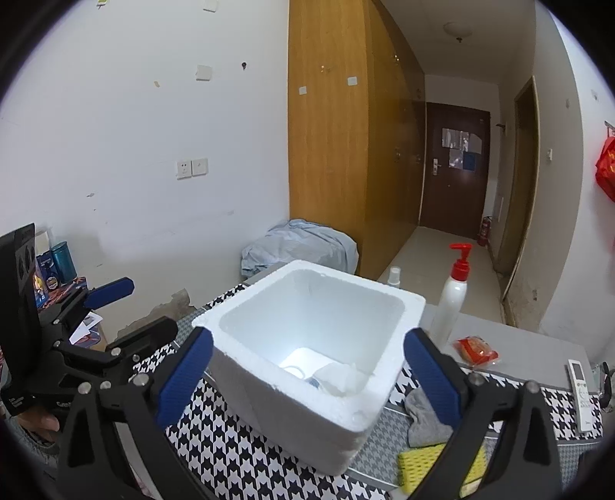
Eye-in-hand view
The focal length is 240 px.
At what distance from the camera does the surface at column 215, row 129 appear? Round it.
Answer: 1.0 m or so.
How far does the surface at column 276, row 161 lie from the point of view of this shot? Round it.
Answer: Maybe 1.5 m.
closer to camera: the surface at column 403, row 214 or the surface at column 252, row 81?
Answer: The nearer one is the surface at column 252, row 81.
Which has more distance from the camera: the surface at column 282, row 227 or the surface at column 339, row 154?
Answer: The surface at column 282, row 227 is the farther one.
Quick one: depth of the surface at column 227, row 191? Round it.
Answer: Roughly 1.2 m.
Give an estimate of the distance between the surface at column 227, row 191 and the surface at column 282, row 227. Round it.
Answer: Estimated: 0.5 m.
